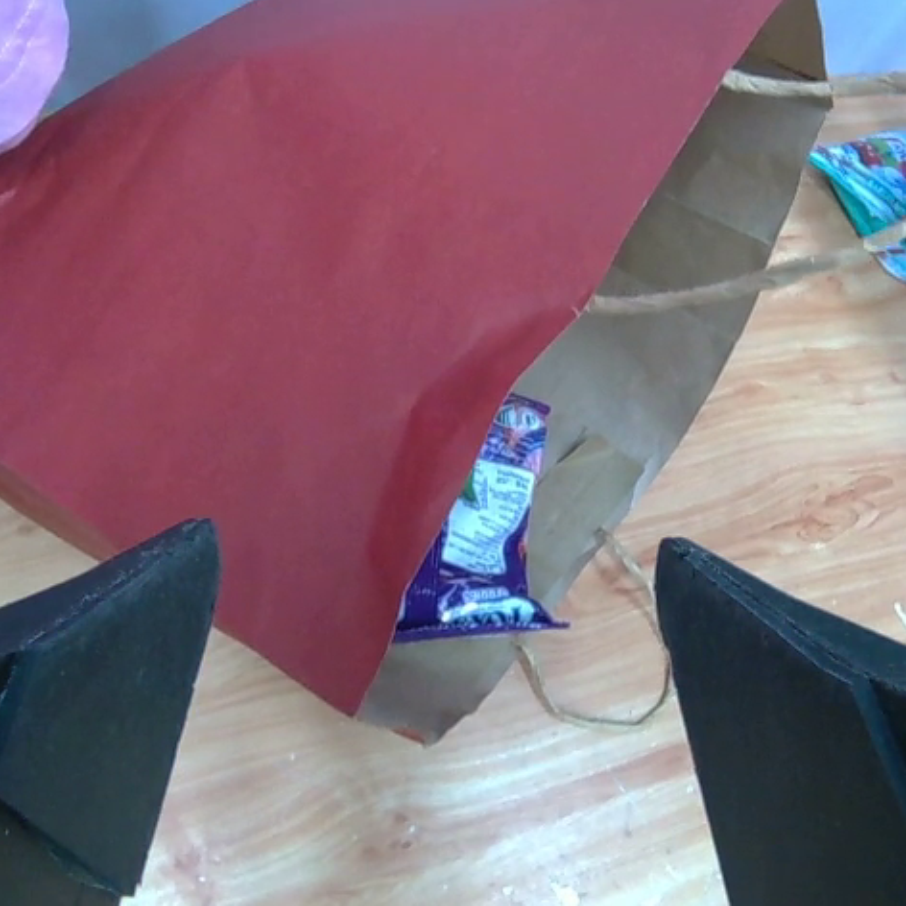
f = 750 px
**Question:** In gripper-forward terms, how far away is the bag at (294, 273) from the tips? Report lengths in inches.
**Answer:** Roughly 3.8 in

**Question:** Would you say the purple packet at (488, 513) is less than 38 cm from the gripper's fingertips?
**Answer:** Yes

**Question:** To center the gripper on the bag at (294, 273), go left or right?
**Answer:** Left

